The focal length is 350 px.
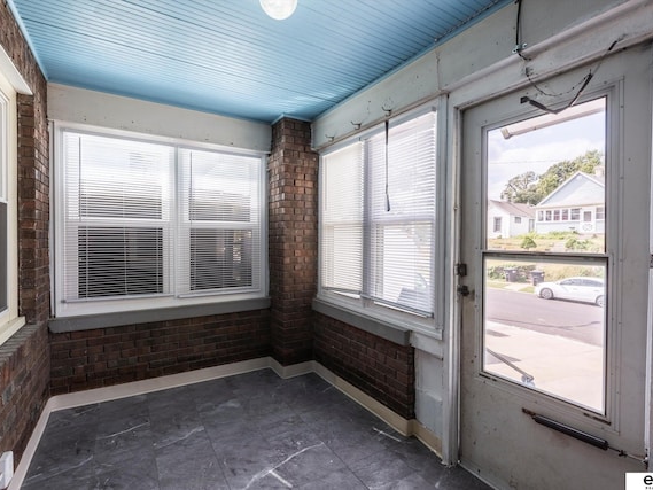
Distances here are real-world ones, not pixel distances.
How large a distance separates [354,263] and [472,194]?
140 centimetres

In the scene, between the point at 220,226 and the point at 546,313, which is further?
the point at 220,226

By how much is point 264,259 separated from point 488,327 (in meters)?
2.63

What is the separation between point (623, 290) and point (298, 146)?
3.10 metres

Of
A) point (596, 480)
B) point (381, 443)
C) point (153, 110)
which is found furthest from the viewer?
point (153, 110)

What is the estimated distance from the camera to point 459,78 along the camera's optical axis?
2268 millimetres

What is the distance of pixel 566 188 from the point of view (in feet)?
6.03

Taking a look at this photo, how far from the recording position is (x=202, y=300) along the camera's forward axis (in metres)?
3.77

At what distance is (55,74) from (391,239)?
10.2ft

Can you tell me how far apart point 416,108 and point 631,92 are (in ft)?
4.34

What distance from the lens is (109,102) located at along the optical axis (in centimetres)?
323

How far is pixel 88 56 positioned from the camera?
2581 millimetres

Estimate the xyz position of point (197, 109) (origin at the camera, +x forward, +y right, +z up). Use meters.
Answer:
(3.64, -1.35, 1.42)

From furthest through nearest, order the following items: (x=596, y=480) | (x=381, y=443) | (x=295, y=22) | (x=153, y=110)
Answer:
(x=153, y=110) → (x=381, y=443) → (x=295, y=22) → (x=596, y=480)

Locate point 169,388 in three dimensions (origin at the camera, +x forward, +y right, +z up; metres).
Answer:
(3.51, -1.59, -1.45)

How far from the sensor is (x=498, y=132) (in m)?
2.18

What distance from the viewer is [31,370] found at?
2.43 m

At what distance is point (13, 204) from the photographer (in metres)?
2.44

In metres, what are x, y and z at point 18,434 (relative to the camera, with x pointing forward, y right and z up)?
(2.15, -1.90, -1.17)

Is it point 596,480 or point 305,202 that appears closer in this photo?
point 596,480

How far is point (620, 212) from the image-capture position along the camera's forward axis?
1636 millimetres

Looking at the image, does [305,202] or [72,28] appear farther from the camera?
[305,202]

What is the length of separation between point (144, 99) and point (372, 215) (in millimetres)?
2477
